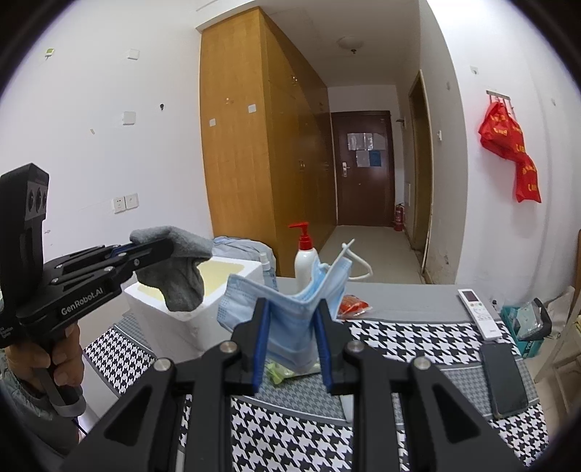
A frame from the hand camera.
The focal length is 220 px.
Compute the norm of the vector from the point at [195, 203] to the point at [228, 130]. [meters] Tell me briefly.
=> About 0.61 m, straight-line.
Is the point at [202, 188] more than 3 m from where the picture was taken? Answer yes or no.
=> no
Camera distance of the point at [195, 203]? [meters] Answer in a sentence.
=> The depth is 1.58 m.
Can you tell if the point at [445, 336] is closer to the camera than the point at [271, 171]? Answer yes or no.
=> yes
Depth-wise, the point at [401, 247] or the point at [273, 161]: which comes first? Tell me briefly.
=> the point at [273, 161]
